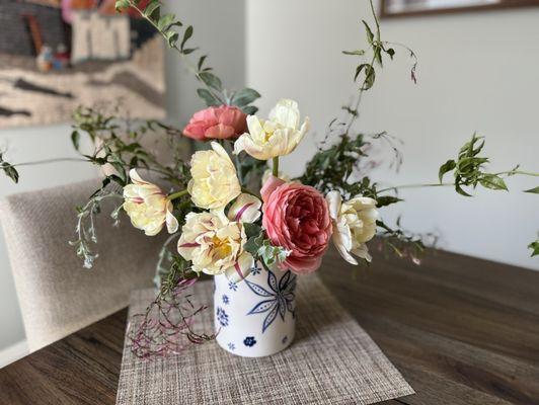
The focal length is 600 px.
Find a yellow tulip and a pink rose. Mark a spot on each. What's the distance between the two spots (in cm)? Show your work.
Yellow tulip: at (274, 133), depth ~ 73.7 cm
Pink rose: at (297, 223), depth ~ 72.2 cm
Gap in the image plane ~ 11.4 cm
Depth gap = 73.7 - 72.2 = 1.5 cm
Straight-line distance = sqrt(gap in the image plane**2 + depth gap**2) = sqrt(11.4**2 + 1.5**2) = 11.5 cm
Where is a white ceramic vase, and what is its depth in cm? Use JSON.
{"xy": [255, 312], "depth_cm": 84.4}
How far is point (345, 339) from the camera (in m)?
0.928
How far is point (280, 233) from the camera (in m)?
0.716
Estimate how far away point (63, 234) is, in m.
0.973
